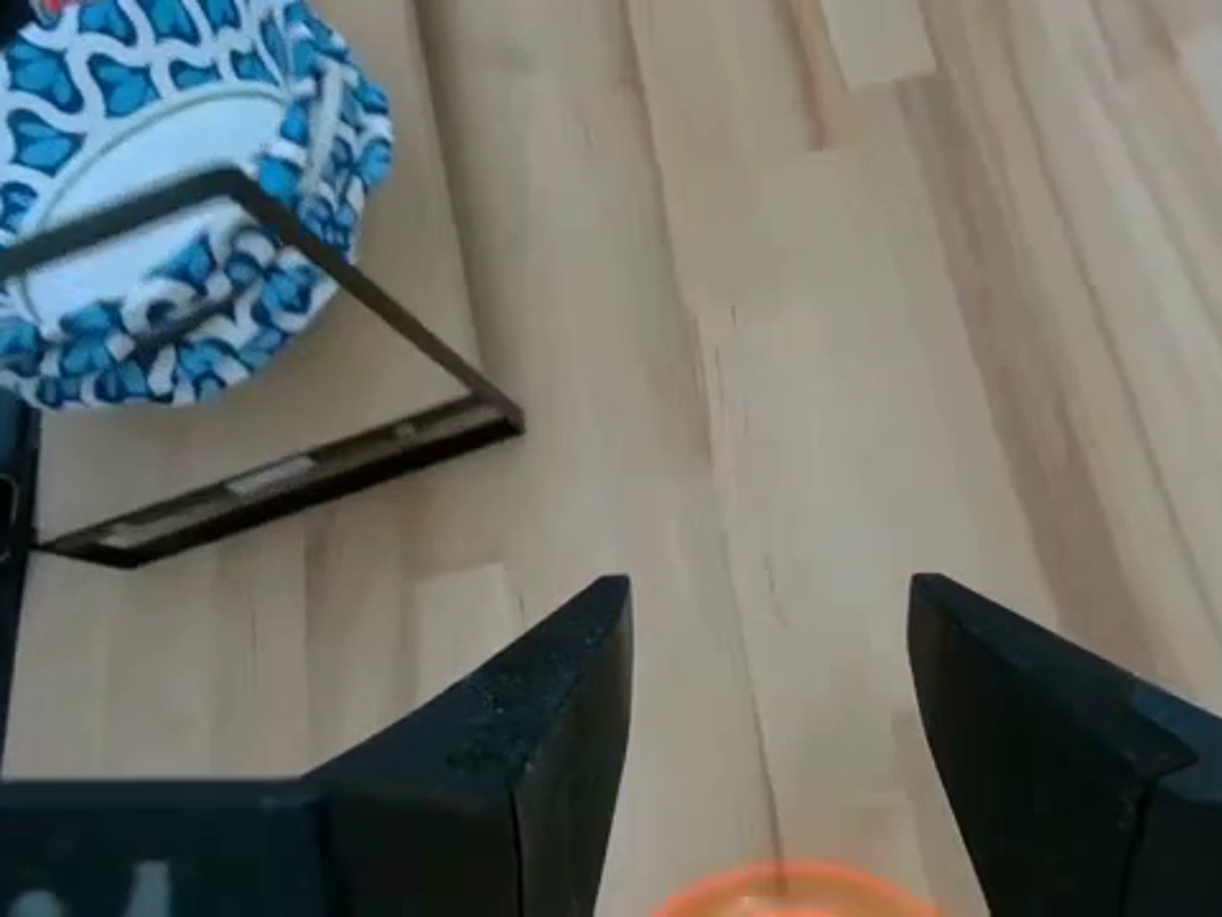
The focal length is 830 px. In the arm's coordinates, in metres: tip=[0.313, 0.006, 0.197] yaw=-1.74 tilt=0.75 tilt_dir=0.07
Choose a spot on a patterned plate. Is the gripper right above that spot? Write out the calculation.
Patterned plate: pixel (138, 90)
Going straight down, the gripper lands at: (850, 715)
Gap right in the image ≈ -0.282 m
Gap up in the image ≈ 0.253 m
Image right, in the arm's axes = (cos(yaw), sin(yaw)) = (cos(-1.74), sin(-1.74)) = (-0.168, -0.986)
Image up, in the arm's axes = (-sin(yaw), cos(yaw)) = (0.986, -0.168)
Move = gap right · image right + gap up · image up = -0.282 · (-0.168, -0.986) + 0.253 · (0.986, -0.168) = (0.297, 0.236) m
Target = tip + move = (0.313, 0.006) + (0.297, 0.236) = (0.610, 0.242) m
Length of the move = √(0.297² + 0.236²) = 0.379 m
Lined up (within 0.02 m)? 0.379 ≥ 0.02, so no
